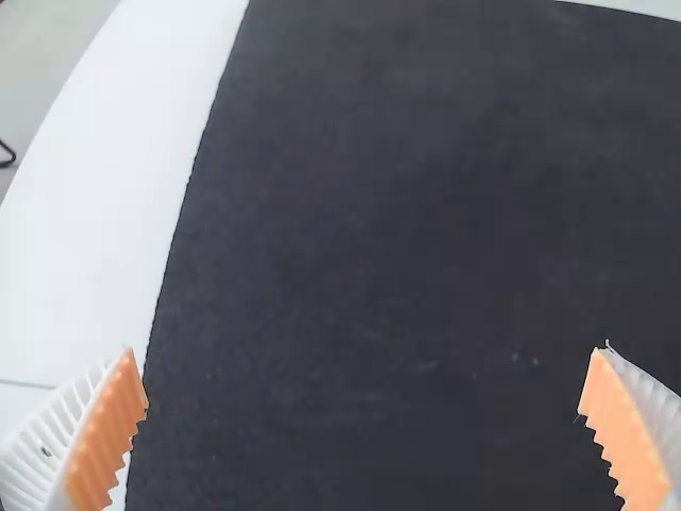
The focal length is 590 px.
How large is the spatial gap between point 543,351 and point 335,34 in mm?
508

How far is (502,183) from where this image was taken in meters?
0.546

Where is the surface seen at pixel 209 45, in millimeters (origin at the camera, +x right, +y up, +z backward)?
(-218, 304, -732)

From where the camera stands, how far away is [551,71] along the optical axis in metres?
0.669

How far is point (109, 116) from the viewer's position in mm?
647

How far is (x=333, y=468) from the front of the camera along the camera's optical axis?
0.385 m

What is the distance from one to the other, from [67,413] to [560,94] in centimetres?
65.7

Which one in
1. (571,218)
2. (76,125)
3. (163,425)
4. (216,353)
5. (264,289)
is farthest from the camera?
(76,125)

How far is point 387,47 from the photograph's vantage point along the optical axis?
703 mm

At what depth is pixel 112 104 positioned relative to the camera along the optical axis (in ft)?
2.170

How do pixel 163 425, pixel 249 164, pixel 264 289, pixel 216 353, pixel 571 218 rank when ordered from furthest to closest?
pixel 249 164 > pixel 571 218 > pixel 264 289 > pixel 216 353 > pixel 163 425

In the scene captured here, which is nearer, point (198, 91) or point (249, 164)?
point (249, 164)

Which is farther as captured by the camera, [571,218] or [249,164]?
[249,164]

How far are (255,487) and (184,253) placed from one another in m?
0.226

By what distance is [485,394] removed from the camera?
1.366ft

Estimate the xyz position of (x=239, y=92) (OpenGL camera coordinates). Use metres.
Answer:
(-0.150, 0.205, -0.653)

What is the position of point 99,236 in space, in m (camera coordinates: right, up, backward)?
(-0.264, 0.029, -0.524)

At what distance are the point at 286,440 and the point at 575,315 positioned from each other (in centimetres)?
24.8

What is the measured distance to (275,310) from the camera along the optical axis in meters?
0.467

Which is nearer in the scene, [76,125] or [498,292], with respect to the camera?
[498,292]

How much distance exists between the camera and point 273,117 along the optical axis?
2.028 feet

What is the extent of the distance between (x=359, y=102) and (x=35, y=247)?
0.388 metres

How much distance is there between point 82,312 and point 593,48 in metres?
0.712
